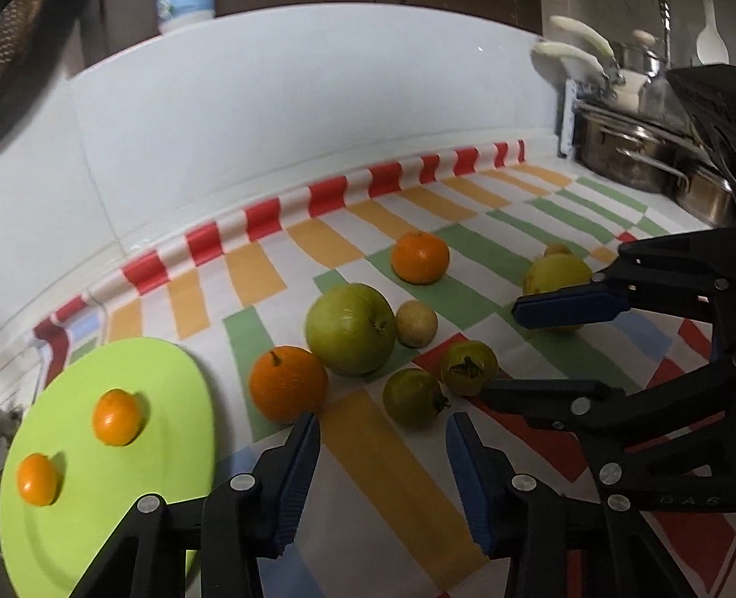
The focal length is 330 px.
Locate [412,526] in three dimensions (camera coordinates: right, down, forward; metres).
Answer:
(0.018, 0.094, 0.114)

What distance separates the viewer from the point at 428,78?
35.3cm

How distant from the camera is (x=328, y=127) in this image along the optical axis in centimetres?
33.4

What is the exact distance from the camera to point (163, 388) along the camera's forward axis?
17.3cm

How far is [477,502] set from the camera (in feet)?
0.23

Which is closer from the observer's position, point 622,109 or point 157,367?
point 157,367

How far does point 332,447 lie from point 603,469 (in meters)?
0.12

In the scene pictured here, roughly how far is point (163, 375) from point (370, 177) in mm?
292

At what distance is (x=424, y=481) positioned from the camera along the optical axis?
0.427ft

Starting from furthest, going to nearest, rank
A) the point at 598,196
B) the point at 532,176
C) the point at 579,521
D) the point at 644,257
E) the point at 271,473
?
the point at 532,176 > the point at 598,196 > the point at 644,257 > the point at 271,473 > the point at 579,521

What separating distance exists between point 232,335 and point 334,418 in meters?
0.10

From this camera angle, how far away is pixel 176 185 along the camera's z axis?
11.02 inches

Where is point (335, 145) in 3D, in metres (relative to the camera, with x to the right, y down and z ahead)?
(-0.038, -0.176, 0.349)

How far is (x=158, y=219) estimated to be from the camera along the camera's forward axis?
0.28 meters

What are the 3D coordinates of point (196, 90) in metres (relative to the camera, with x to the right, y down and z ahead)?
(-0.163, -0.202, 0.240)

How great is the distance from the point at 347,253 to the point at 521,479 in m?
0.24

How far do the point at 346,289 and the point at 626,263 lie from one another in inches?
5.52

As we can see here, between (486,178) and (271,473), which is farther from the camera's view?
(486,178)

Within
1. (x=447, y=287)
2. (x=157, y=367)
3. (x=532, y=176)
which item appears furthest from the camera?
(x=532, y=176)

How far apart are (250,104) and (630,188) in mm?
591

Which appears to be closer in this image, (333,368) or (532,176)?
(333,368)

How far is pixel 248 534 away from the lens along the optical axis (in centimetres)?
5.8

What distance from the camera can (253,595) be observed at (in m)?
0.04
